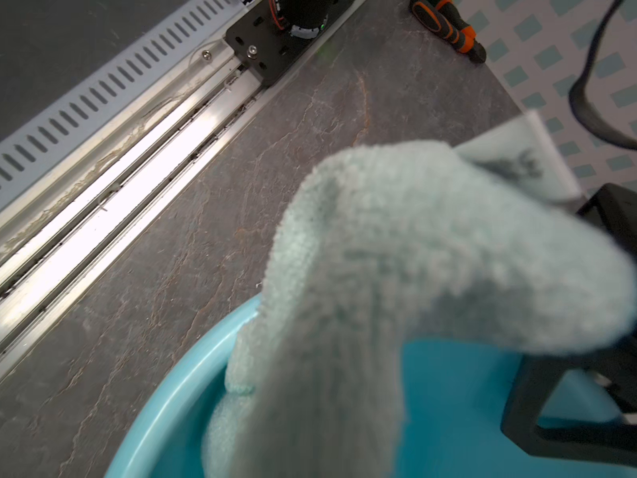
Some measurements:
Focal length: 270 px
The distance from the camera to the spot at pixel <172, 307> comes out to 10 inches.
The distance separating the spot at pixel <172, 307> and the orange-and-black screwdriver near <448, 31> is roughly 21 inches.
Between the spot at pixel <90, 27> and the orange-and-black screwdriver near <448, 31>, the nearer to the camera turns out to be the spot at pixel <90, 27>.
